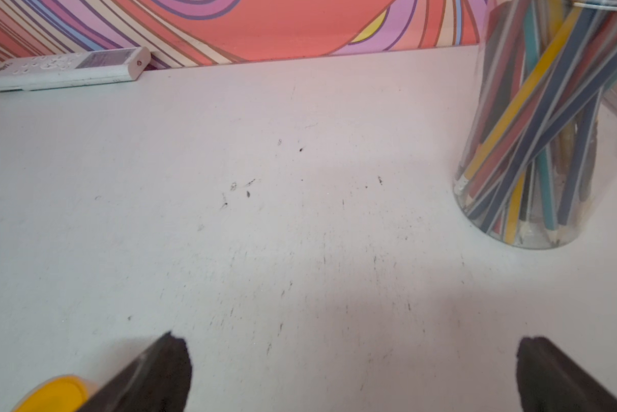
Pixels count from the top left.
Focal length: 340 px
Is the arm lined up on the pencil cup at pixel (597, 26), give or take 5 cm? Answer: no
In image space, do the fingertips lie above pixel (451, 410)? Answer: yes
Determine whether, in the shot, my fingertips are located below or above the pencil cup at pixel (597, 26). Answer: below
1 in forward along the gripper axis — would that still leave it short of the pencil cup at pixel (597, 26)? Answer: yes
